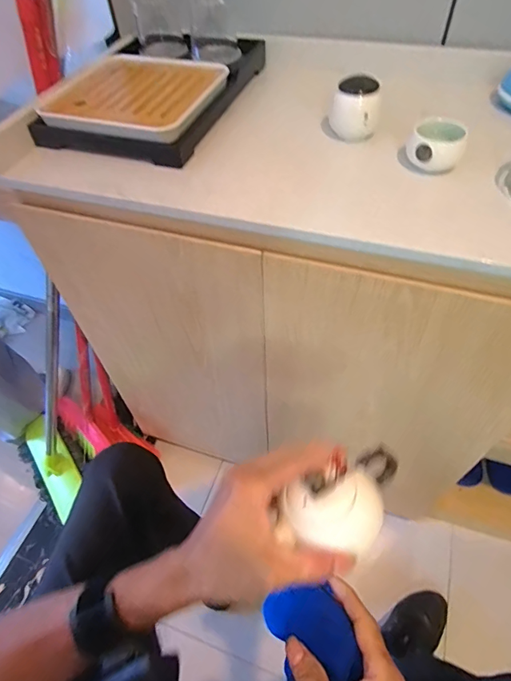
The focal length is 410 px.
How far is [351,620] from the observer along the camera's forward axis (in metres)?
0.342

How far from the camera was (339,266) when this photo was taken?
1.473 ft

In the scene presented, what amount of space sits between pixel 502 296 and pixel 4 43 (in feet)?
2.570

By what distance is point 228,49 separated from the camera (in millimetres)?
665

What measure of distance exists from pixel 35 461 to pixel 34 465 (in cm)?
2.8

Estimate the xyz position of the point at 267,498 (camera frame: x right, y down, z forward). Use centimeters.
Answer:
(0.9, 11.5, 29.9)

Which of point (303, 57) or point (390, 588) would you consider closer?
point (303, 57)

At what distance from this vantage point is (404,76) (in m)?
0.621

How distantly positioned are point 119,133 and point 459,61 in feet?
1.659

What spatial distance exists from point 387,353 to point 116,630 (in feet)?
1.332

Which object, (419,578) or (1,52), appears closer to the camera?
(1,52)

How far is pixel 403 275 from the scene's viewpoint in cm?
43.1

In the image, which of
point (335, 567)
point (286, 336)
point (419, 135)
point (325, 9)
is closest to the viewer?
point (335, 567)

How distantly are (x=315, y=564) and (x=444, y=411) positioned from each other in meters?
0.390

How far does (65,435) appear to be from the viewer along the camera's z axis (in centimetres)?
115.0

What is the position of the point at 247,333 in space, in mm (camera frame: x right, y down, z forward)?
(-11, -10, 599)

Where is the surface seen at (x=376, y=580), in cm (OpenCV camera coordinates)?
(29.5, 58.4, 100.0)

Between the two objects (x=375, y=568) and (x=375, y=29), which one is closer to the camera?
(x=375, y=29)

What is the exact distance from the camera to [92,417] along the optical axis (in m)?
1.107

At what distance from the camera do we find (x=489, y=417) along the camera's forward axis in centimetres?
58.1

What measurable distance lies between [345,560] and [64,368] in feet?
3.990

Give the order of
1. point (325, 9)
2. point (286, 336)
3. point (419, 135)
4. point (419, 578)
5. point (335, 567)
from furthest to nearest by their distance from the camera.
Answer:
1. point (419, 578)
2. point (325, 9)
3. point (286, 336)
4. point (419, 135)
5. point (335, 567)

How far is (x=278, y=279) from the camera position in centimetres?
49.3
